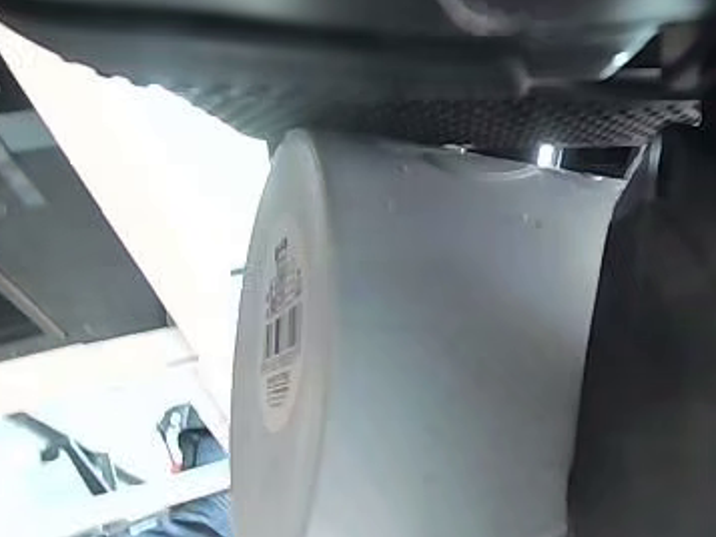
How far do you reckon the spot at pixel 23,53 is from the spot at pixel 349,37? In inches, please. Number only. 14.4
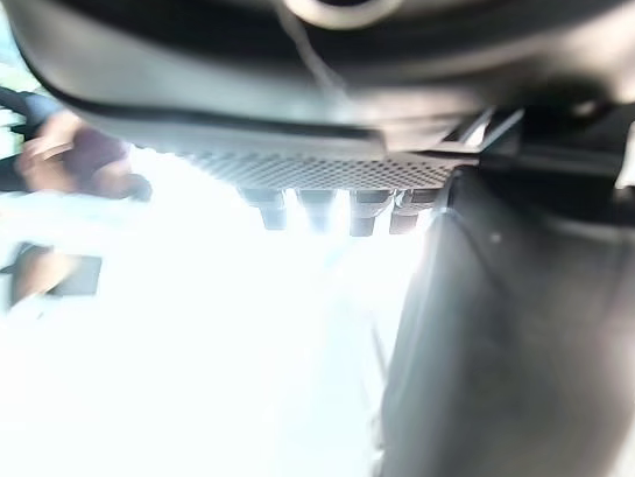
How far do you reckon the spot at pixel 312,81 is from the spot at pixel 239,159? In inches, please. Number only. 1.1
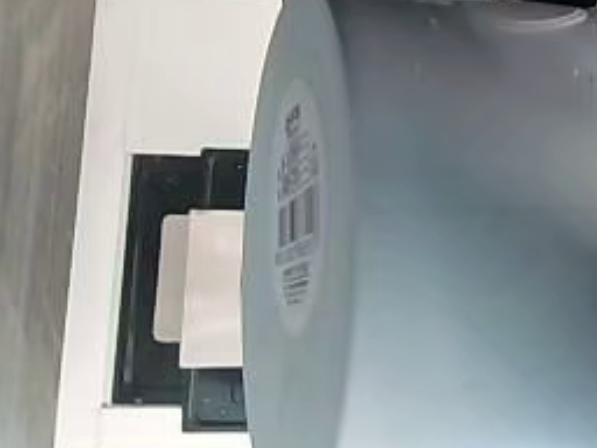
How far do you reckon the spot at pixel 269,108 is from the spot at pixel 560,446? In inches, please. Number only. 2.2
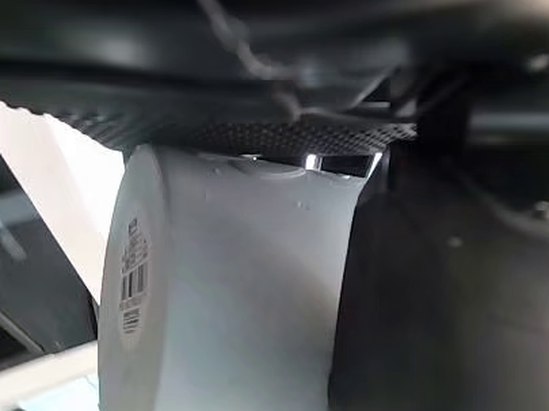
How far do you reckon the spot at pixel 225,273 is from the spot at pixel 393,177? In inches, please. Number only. 1.2
